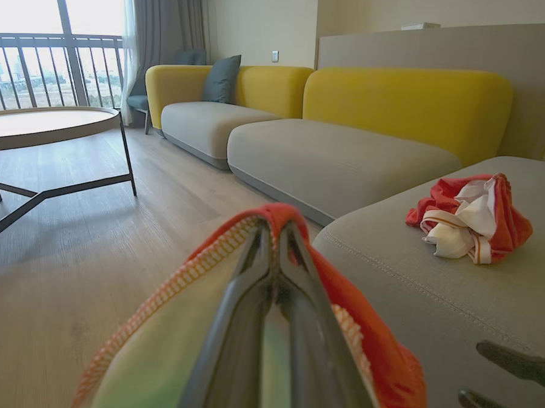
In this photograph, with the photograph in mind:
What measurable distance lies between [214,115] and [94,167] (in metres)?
0.87

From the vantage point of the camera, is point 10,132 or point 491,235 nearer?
point 491,235

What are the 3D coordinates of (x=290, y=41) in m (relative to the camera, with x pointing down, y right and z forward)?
(-1.349, 0.146, 2.388)

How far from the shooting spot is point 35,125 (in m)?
1.10

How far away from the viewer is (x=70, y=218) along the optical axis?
4.635ft

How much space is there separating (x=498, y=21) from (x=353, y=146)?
47.06 inches

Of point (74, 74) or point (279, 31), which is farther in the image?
point (74, 74)

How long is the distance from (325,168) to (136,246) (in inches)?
31.79

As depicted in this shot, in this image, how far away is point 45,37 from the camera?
2754 millimetres

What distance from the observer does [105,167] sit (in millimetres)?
2006

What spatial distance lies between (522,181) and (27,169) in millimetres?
2614

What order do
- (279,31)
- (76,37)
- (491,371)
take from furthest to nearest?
(76,37)
(279,31)
(491,371)

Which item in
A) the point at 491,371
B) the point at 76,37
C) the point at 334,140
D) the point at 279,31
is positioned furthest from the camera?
the point at 76,37

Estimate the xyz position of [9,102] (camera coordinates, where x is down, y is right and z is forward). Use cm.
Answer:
(-97.2, -250.4, 277.5)

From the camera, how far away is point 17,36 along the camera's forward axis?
262.3 centimetres

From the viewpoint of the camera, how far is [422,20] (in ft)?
5.95

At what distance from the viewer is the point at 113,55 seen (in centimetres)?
315.3

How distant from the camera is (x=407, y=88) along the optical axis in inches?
53.99

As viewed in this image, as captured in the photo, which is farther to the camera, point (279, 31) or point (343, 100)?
point (279, 31)

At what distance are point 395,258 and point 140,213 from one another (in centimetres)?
125.1

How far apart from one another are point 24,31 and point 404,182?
3.54m

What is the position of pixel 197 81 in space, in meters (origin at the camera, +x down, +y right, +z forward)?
(-1.136, -0.697, 2.712)

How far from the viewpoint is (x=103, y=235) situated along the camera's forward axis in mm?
1275
